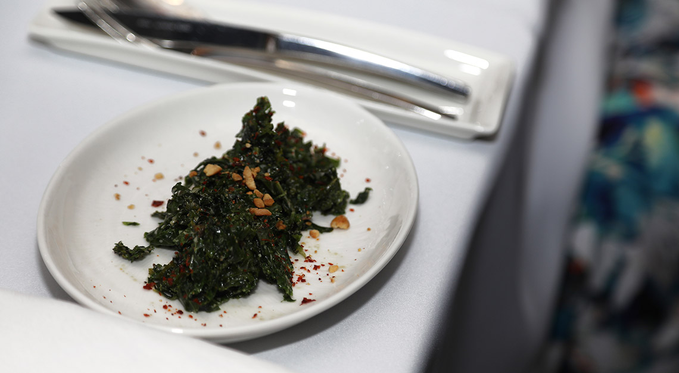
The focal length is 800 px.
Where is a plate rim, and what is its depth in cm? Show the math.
Location: (235, 329)
Edge pixels: (37, 229), (414, 218)
Apparent span = √((414 - 37)² + (229 - 218)²) = 377 px
Real span ≈ 13.7 cm
Depth = focal length · real span / apparent span = 800 · 13.7 / 377 = 29.1 cm
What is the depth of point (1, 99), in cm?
40.7
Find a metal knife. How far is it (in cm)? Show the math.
Location: (267, 45)
Edge pixels: (57, 11), (468, 86)
Apparent span = √((468 - 57)² + (86 - 11)²) = 418 px
Real span ≈ 22.3 cm
Depth = focal length · real span / apparent span = 800 · 22.3 / 418 = 42.7 cm
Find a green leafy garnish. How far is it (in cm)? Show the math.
Location: (242, 221)
Edge pixels: (160, 293), (317, 146)
Apparent span = √((317 - 160)² + (293 - 146)²) = 215 px
Real span ≈ 8.5 cm
Depth = focal length · real span / apparent span = 800 · 8.5 / 215 = 31.6 cm
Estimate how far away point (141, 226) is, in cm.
33.2
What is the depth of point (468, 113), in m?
0.417
